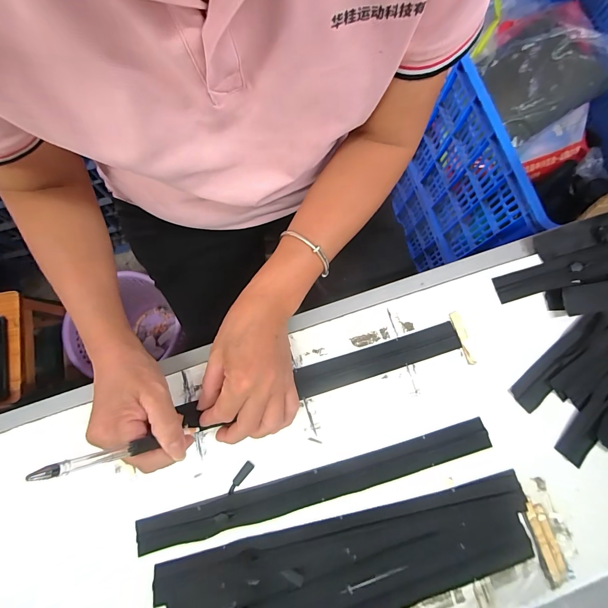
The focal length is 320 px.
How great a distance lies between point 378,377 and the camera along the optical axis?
13.38 inches

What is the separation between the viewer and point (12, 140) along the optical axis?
24.2 cm

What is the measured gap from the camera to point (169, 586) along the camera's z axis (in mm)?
291

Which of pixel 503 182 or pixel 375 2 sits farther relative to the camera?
pixel 503 182

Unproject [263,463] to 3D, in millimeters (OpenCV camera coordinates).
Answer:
(-40, 158, 318)

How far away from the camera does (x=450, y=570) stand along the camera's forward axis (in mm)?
305

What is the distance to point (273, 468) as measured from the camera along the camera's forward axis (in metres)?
0.317

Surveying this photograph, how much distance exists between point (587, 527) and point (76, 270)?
22.06 inches

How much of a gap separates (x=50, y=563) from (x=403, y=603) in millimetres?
331

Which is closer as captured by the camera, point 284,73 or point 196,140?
point 284,73

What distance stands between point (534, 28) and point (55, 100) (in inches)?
37.27

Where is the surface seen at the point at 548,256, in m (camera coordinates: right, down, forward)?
(0.278, -0.055, 0.365)

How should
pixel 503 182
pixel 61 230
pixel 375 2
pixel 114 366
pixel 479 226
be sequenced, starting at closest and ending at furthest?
pixel 375 2, pixel 114 366, pixel 61 230, pixel 503 182, pixel 479 226

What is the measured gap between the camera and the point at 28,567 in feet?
0.974

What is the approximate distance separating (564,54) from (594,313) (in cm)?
65.2

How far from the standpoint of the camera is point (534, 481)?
32.2cm

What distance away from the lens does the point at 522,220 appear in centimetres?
57.0

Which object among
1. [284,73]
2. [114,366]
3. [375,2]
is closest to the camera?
[375,2]

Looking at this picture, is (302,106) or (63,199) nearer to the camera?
(302,106)

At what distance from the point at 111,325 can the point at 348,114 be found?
284 mm

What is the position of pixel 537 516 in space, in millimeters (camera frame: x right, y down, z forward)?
(228, 208, 313)

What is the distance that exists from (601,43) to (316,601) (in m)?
1.091

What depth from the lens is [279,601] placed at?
28.8 centimetres
